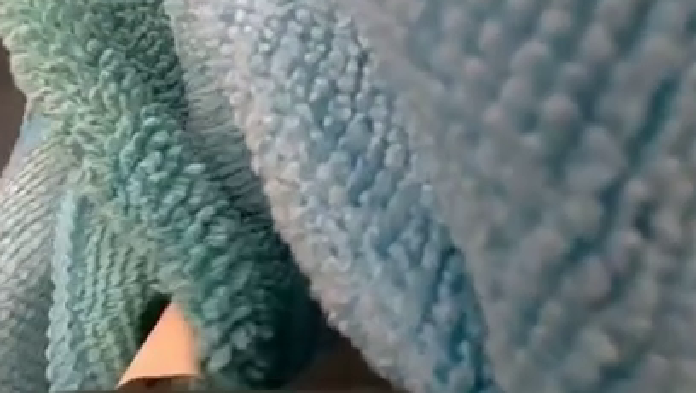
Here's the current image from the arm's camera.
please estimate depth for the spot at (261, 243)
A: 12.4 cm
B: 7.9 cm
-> B
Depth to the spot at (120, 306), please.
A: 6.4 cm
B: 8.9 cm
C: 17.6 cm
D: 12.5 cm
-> B
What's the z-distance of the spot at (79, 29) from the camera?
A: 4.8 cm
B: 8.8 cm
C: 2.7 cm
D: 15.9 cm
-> B
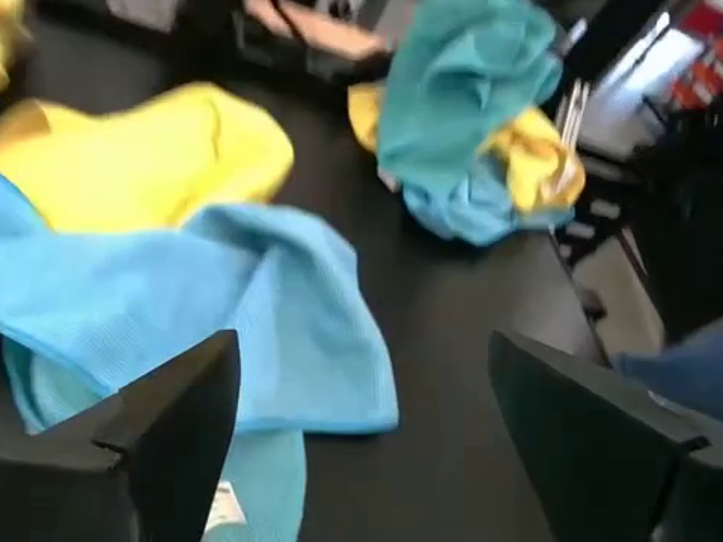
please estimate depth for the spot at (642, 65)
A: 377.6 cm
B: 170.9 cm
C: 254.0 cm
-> A
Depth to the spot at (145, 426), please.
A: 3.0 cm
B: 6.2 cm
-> B
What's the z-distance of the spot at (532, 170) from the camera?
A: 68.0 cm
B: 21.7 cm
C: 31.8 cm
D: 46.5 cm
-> D
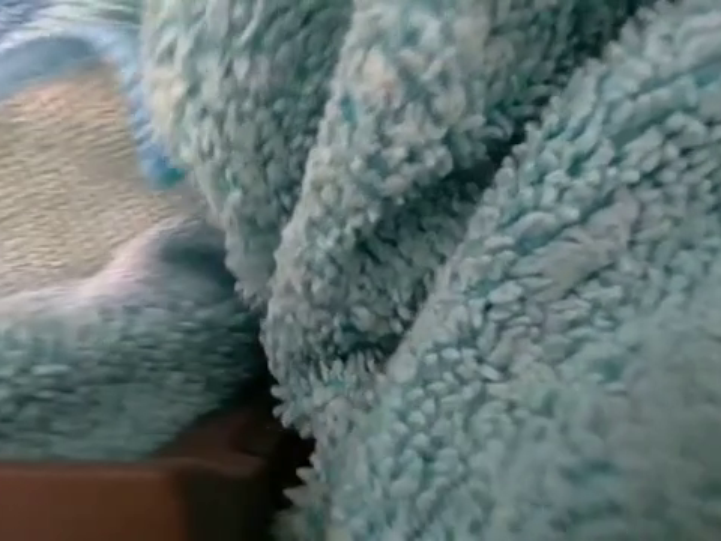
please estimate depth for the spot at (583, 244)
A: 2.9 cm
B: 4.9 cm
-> B
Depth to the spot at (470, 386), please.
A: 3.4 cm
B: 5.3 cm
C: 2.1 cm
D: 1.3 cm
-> B
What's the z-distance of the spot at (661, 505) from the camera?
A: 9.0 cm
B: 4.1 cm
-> B
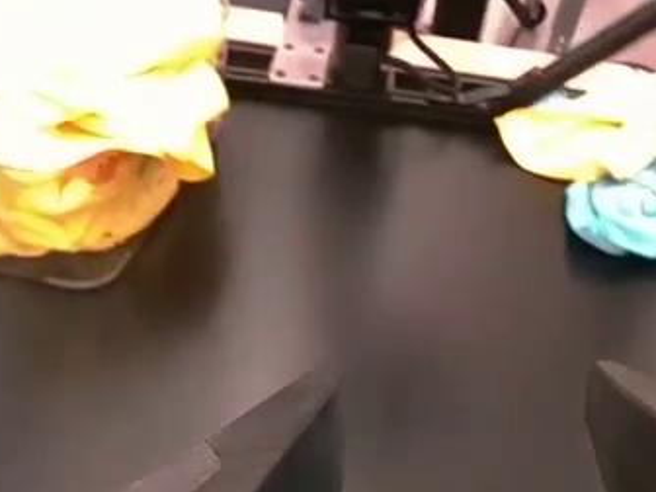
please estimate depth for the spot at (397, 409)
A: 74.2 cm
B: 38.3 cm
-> B
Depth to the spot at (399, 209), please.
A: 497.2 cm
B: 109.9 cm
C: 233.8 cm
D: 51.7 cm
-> D
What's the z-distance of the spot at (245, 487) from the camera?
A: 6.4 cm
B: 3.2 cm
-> A
